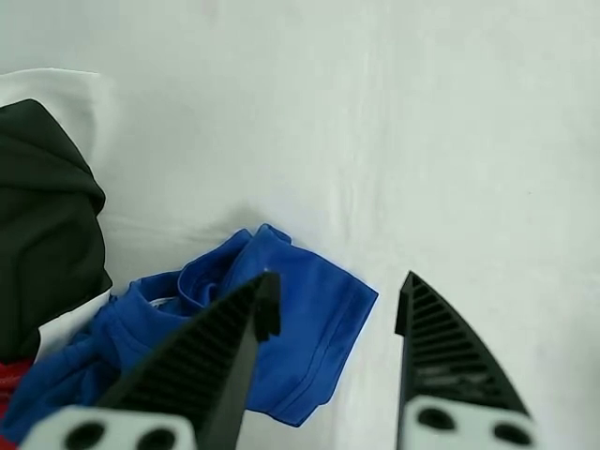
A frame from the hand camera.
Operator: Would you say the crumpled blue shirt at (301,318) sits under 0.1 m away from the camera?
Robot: no
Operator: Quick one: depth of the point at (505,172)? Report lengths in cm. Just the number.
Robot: 25.0
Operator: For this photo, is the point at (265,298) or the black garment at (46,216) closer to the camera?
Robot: point at (265,298)
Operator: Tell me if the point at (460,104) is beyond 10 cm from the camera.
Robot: yes
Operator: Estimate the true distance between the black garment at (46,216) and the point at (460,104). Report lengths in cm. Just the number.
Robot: 24.1
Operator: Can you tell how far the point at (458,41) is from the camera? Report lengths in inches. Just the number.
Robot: 9.8
